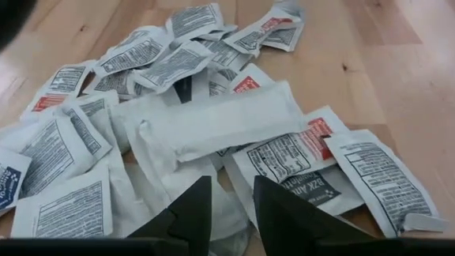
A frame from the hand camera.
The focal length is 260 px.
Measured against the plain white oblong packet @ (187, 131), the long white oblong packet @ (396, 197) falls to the right in the image.
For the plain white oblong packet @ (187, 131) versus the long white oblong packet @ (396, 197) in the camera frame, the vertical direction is up.
